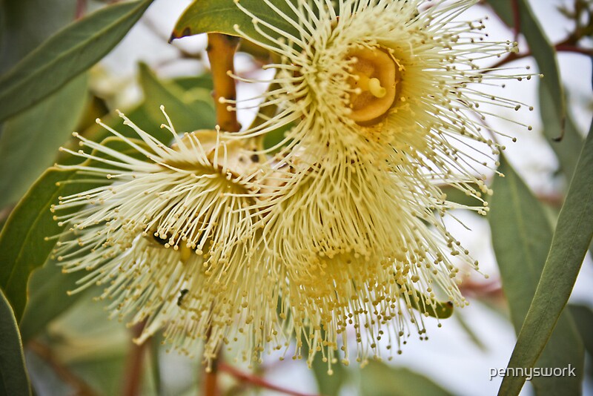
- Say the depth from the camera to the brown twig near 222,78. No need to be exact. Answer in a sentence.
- That's 4 inches.
